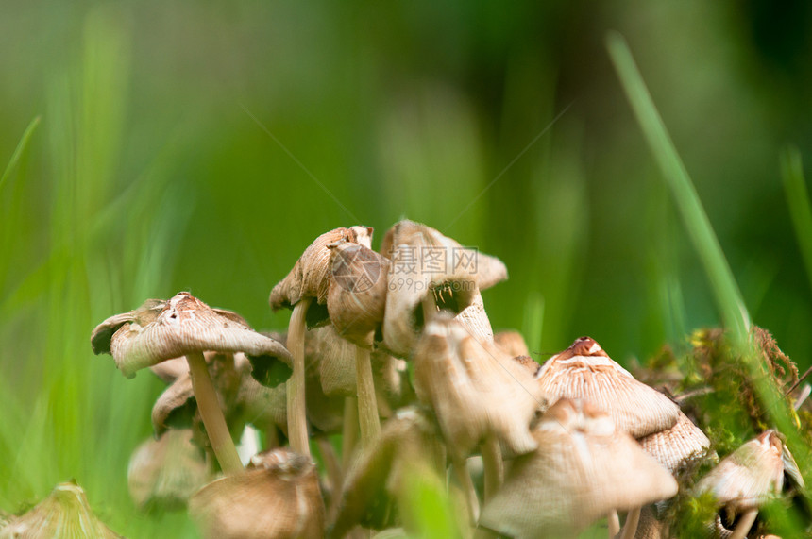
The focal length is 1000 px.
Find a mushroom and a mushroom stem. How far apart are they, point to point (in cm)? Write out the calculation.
Mushroom: at (308, 315), depth ≈ 17.9 cm
Mushroom stem: at (298, 380), depth ≈ 17.6 cm
Gap in the image plane ≈ 1.1 cm
Depth gap = 17.9 − 17.6 = 0.3 cm
Straight-line distance = √(gap in the image plane² + depth gap²) = √(1.1² + 0.3²) = 1.1 cm
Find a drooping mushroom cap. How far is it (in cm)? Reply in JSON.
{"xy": [177, 333], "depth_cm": 15.5}
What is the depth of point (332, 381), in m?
0.18
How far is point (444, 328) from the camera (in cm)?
14.7
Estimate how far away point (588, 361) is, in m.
0.17
